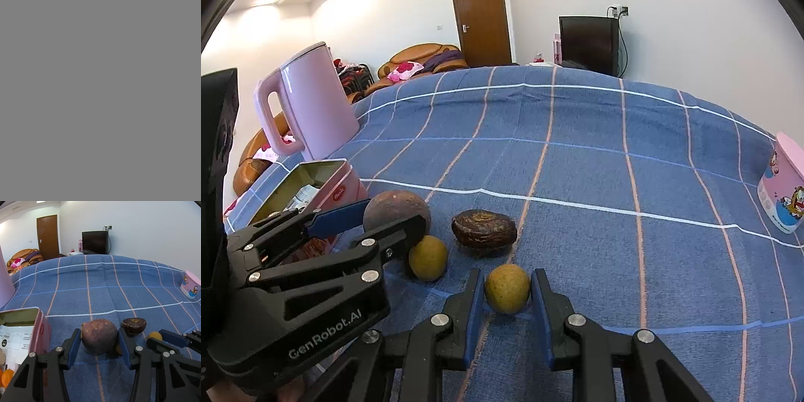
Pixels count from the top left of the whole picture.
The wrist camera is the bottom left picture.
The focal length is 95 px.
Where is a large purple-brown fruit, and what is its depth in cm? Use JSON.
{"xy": [100, 338], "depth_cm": 10.2}
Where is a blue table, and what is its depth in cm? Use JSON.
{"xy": [102, 293], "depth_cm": 22.8}
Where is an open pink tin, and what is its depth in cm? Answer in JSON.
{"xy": [40, 332], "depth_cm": 10.9}
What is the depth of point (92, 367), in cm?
11.0
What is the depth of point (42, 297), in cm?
21.5
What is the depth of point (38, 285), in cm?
24.9
